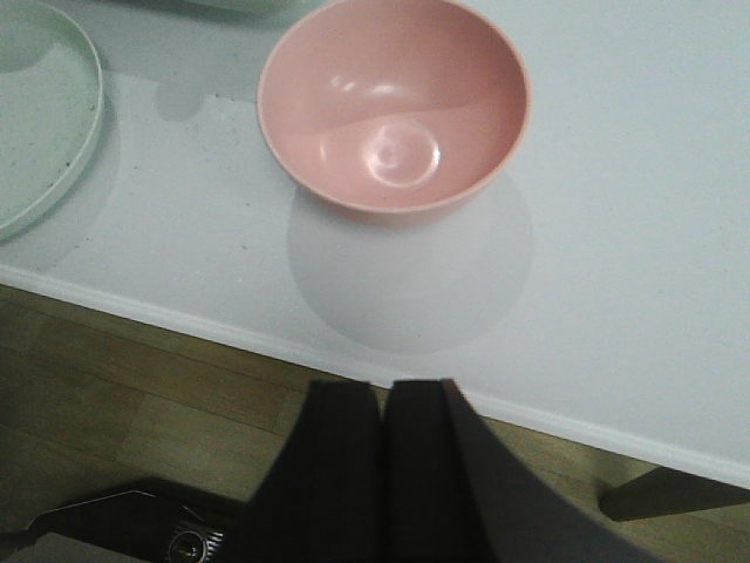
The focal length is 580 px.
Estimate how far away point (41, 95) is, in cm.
35.4
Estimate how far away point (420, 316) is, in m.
0.30
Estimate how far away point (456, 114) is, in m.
0.34
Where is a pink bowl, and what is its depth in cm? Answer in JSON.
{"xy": [394, 100], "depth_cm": 35.2}
